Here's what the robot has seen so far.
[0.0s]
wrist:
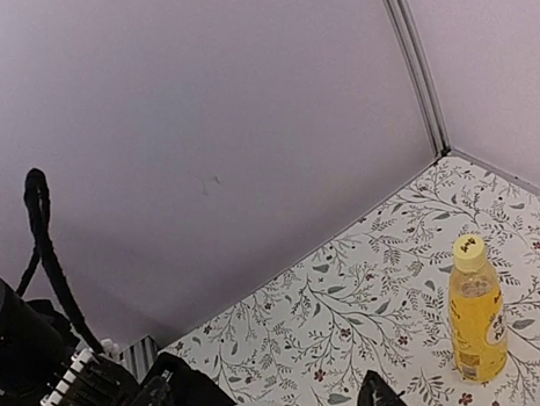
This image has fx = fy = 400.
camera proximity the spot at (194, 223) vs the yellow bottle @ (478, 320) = yellow bottle @ (478, 320)
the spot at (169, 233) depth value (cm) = 68
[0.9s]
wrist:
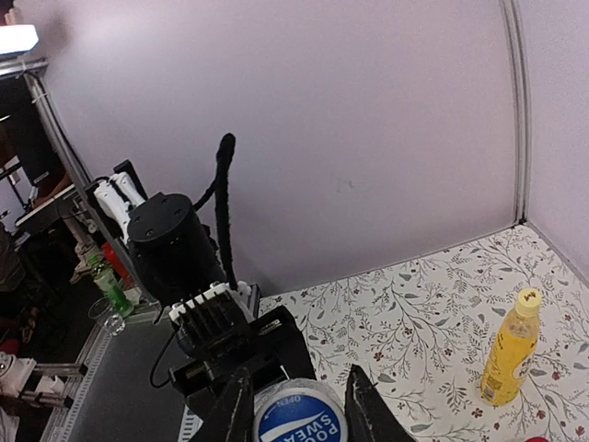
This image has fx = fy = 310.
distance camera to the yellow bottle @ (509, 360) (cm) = 30
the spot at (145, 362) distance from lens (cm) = 66
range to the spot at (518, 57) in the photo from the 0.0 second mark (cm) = 47
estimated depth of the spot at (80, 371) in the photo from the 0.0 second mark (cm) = 13
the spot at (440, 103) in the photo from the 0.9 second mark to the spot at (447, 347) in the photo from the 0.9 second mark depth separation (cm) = 10
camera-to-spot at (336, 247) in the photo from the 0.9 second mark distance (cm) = 75
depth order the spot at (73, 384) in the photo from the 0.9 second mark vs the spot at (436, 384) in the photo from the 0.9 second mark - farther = spot at (73, 384) in the photo from the 0.9 second mark
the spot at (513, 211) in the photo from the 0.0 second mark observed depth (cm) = 57
